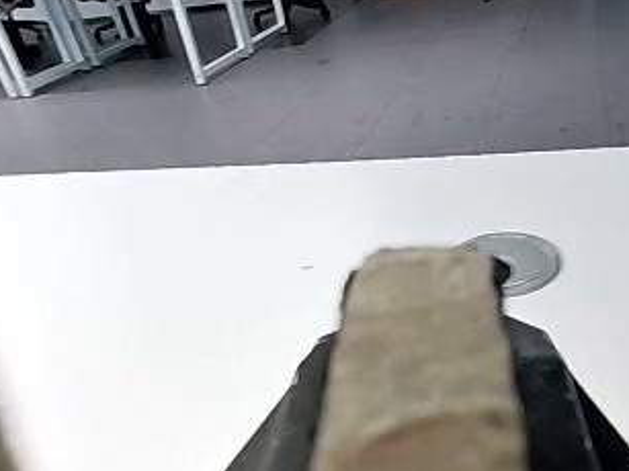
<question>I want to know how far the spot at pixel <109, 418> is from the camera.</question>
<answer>10.3in</answer>
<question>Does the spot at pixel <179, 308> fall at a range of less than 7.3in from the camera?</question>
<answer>no</answer>
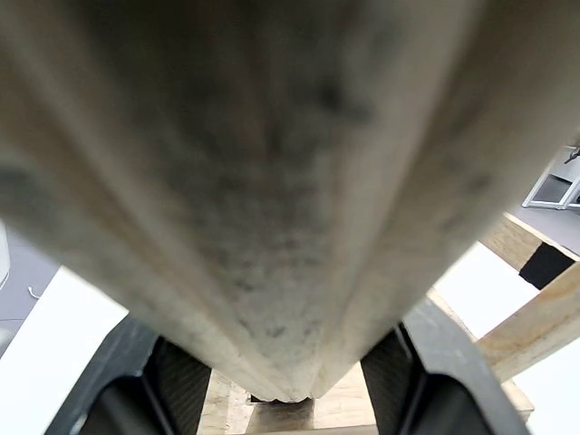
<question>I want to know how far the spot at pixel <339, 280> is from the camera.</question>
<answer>2.0in</answer>
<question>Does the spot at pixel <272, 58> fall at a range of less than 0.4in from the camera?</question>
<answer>no</answer>
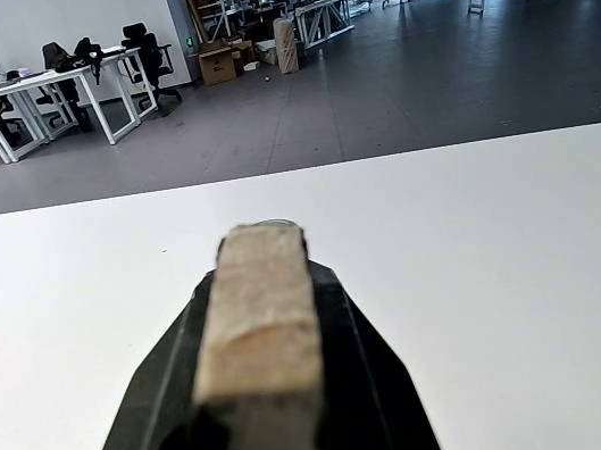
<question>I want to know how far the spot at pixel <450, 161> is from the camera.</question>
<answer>14.4in</answer>
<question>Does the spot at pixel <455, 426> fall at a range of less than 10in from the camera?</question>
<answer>yes</answer>
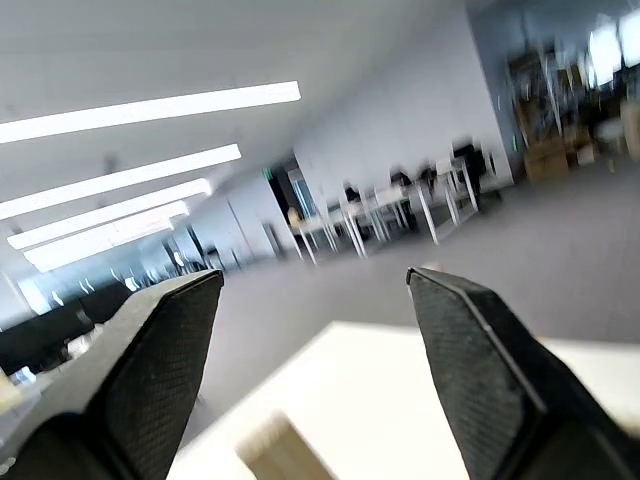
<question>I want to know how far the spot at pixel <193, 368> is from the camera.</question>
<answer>3.0in</answer>
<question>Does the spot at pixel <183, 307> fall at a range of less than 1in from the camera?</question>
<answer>no</answer>
